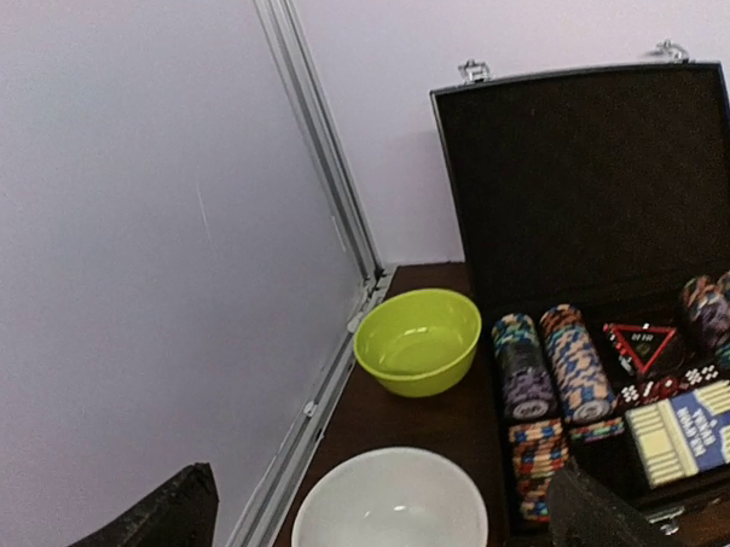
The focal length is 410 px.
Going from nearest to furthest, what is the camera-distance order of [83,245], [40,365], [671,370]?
1. [40,365]
2. [83,245]
3. [671,370]

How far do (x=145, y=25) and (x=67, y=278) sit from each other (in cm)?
20.3

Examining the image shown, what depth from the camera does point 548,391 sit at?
0.862 feet

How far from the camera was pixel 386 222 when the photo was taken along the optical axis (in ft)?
1.749

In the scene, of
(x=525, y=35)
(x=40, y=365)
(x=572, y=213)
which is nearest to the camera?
(x=40, y=365)

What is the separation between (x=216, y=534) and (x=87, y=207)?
26.9 centimetres

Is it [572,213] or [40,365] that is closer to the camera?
[40,365]

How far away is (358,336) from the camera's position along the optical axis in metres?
0.368

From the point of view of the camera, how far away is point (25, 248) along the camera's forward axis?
17.8 cm

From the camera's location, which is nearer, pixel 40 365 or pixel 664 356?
pixel 40 365

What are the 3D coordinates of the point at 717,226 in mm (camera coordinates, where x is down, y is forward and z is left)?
(-49, 290, -340)

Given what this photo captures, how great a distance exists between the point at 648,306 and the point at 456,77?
0.991 ft

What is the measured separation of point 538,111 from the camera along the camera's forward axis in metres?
0.307

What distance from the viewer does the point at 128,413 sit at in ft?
0.764

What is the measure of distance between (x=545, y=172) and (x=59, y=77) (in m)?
0.375

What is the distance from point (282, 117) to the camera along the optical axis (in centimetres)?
42.0

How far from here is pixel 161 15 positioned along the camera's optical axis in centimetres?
26.2

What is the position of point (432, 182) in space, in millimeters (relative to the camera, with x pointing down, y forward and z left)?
(-110, 480, -81)

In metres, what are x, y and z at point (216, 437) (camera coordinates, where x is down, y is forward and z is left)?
(0.135, 0.304, 0.124)

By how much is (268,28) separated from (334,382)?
40.1 cm

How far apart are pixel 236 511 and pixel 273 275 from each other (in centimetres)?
22.7

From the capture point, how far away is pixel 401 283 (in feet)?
1.721

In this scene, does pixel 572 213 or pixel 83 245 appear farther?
pixel 572 213
